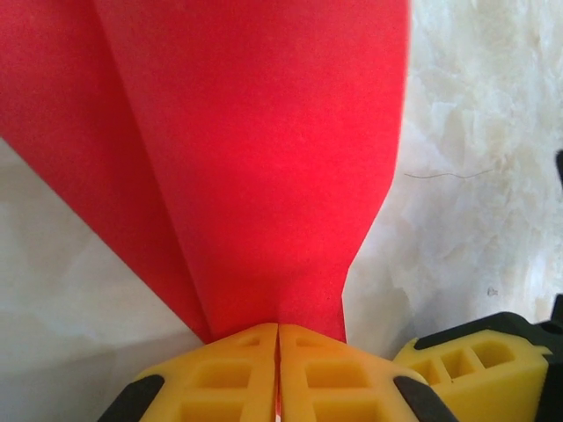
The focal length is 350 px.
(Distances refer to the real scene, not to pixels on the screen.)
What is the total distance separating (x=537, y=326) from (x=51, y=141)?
0.443 feet

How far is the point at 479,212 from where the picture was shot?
172 millimetres

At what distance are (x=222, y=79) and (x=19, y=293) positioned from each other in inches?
2.34

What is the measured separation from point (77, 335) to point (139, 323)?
1.2 centimetres

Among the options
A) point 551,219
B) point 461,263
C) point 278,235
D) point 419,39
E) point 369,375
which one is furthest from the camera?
point 551,219

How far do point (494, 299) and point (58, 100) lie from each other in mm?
215

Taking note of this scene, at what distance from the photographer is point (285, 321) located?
3.90 inches

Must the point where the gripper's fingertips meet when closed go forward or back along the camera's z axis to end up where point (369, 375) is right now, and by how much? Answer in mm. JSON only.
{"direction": "back", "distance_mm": 29}

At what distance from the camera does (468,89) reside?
15.8 centimetres

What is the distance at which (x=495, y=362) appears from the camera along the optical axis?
102 millimetres

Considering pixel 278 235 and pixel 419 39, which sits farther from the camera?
pixel 419 39

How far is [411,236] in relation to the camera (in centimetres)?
13.6

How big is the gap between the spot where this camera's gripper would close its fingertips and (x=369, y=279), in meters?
0.044

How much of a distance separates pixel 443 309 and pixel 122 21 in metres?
0.160

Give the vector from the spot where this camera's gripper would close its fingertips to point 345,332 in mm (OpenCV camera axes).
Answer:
(22, 6, 22)

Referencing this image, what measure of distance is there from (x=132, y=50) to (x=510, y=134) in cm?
20.0

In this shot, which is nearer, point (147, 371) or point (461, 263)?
point (147, 371)

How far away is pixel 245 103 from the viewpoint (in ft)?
0.278

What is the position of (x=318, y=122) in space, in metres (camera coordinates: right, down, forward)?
(0.012, -0.026, 0.099)

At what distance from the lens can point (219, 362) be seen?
0.071 meters

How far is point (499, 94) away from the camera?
0.586 feet

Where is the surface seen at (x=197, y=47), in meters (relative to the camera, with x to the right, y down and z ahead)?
(-0.017, -0.037, 0.075)

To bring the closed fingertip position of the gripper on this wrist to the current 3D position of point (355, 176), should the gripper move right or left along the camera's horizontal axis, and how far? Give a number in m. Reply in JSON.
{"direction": "right", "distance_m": 0.025}

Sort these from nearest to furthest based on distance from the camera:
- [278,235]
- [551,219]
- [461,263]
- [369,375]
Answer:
[369,375]
[278,235]
[461,263]
[551,219]

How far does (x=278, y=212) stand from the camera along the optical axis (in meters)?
0.094

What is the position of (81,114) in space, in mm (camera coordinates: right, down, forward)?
(-37, -19, 66)

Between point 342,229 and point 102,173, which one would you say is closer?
point 102,173
